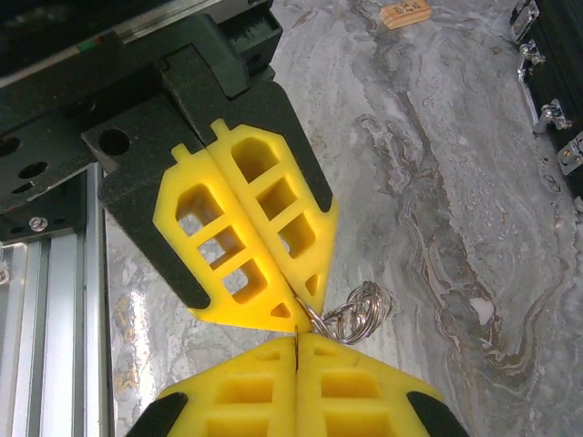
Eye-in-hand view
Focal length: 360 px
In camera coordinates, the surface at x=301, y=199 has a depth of 9.7 cm.
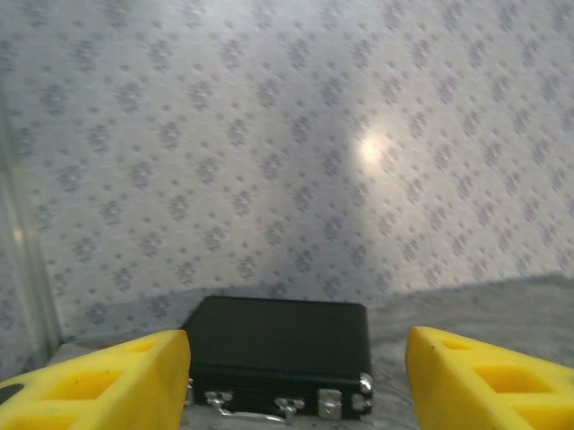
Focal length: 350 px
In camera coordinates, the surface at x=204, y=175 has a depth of 63.9 cm.
